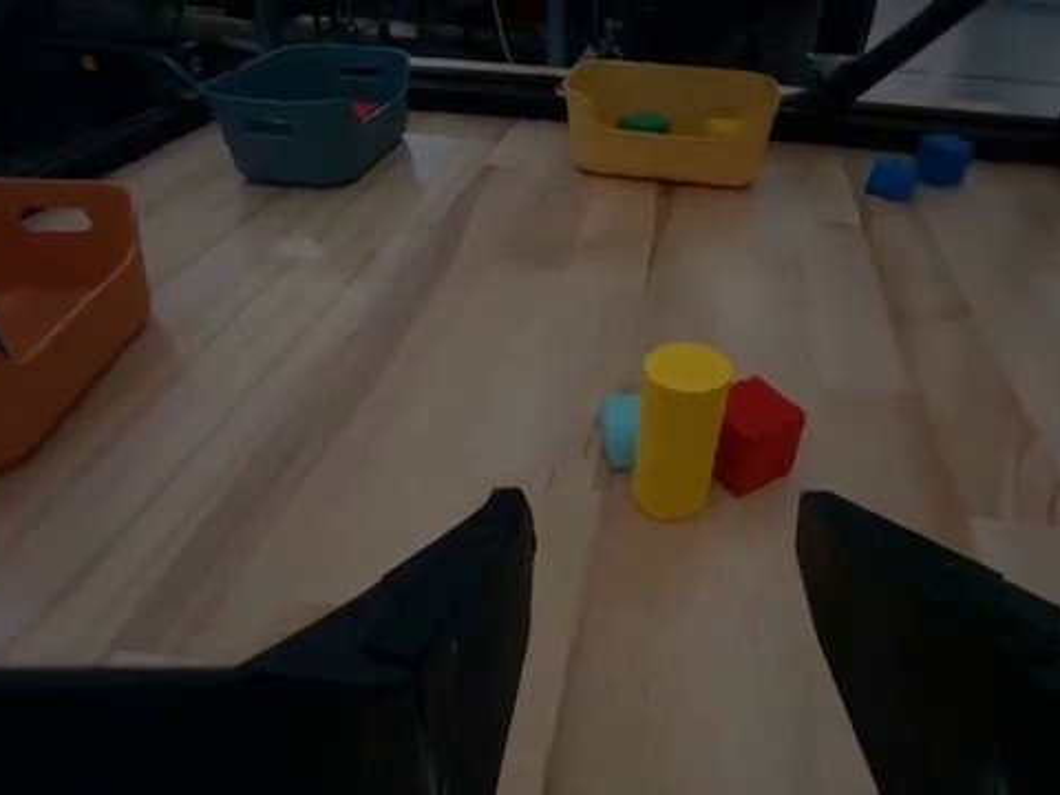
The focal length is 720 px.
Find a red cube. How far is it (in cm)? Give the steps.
Location: (758, 433)
Edge pixels: (750, 494), (770, 385)
Apparent size = √((770 − 750)² + (494 − 385)²) = 111 px
Real size ≈ 4.2 cm
Depth = focal length × real size / apparent size = 720 × 4.2 / 111 = 27.2 cm
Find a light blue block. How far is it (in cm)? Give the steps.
Location: (621, 431)
Edge pixels: (619, 394), (619, 469)
Apparent size = 469 − 394 = 75 px
Real size ≈ 3.0 cm
Depth = focal length × real size / apparent size = 720 × 3.0 / 75 = 28.8 cm
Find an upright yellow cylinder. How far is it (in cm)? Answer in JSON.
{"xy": [681, 427], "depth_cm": 23.5}
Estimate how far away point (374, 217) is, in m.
0.455
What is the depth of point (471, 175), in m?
0.516
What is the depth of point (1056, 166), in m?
0.591
